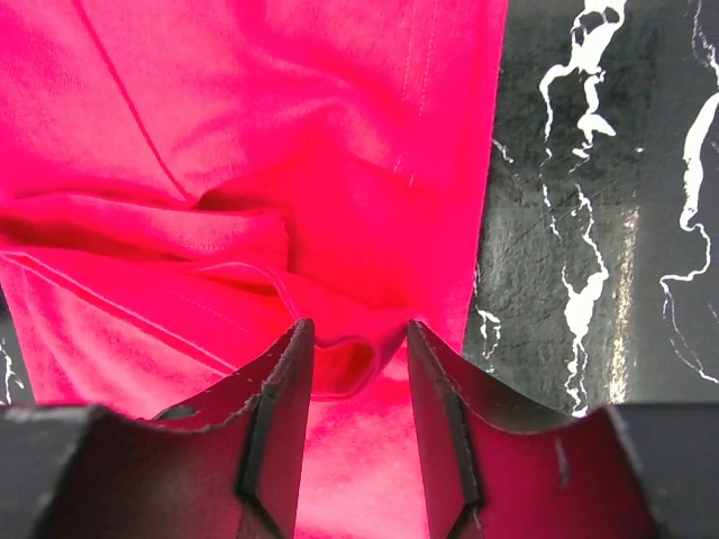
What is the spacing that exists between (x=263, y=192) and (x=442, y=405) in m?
0.118

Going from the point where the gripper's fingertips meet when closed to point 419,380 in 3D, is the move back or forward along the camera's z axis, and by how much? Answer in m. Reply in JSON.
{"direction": "back", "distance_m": 0.033}

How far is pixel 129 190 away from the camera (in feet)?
0.564

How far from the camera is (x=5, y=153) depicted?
0.173 m

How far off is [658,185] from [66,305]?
24.5 cm

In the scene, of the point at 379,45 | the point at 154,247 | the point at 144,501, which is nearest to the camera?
the point at 144,501

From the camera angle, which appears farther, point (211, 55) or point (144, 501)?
point (211, 55)

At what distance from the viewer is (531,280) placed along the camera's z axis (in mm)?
177

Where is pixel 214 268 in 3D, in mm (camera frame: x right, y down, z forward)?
(-58, -2, 171)

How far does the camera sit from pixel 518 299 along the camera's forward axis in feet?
0.590

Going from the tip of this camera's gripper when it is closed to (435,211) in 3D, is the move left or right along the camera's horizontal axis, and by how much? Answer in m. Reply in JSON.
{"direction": "right", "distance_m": 0.029}

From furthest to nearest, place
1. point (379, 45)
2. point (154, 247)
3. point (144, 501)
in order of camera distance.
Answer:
point (154, 247)
point (379, 45)
point (144, 501)

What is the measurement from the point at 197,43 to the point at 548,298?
16.4 centimetres

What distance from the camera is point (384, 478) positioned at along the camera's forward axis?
7.18 inches

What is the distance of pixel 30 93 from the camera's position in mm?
166

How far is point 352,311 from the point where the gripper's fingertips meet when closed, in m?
0.018

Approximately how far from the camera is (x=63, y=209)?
0.175 m

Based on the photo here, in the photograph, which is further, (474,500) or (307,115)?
(307,115)

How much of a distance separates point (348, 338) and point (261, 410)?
0.075 metres

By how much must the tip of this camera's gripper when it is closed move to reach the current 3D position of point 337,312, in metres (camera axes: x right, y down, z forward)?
(-0.008, -0.005, 0.014)

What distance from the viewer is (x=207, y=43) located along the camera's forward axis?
0.153m

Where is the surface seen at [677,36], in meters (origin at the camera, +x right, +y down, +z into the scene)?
(0.108, -0.082, 0.150)

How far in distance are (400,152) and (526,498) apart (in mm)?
128

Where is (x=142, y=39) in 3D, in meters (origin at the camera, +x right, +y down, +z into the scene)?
(-0.080, -0.084, 0.156)

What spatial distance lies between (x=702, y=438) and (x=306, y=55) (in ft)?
0.513

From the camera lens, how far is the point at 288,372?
10.0 cm
